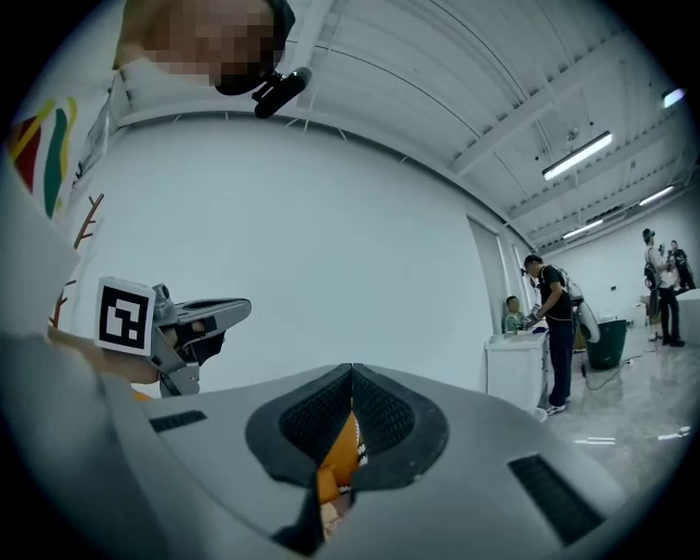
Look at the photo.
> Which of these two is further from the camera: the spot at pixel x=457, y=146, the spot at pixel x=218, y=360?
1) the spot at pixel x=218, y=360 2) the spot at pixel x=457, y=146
2
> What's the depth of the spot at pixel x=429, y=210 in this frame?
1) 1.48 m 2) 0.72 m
1
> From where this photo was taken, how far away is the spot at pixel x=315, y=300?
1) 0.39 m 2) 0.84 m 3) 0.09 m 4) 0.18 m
2
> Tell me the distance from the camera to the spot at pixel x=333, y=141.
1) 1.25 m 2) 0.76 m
1
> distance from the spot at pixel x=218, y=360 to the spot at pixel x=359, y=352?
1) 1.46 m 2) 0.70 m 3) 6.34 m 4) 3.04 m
2
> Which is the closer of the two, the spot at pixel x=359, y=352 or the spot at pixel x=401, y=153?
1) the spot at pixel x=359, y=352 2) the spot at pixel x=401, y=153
1
